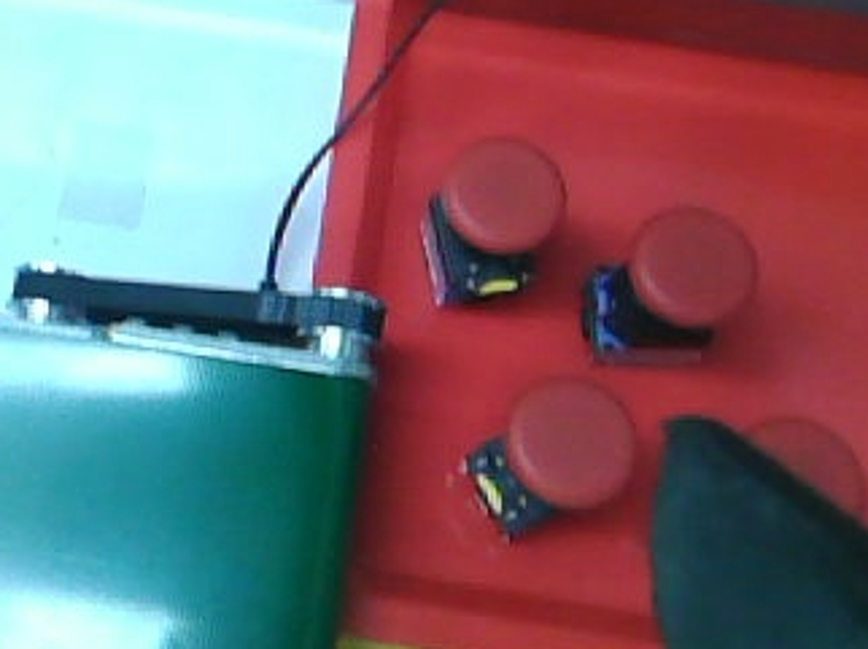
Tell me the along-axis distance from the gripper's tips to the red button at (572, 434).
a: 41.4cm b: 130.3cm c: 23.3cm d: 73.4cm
c
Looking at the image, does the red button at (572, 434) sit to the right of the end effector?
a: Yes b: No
a
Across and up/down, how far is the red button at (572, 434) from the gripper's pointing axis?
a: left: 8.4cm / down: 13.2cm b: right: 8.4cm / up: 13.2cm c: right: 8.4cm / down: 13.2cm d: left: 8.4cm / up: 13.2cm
c
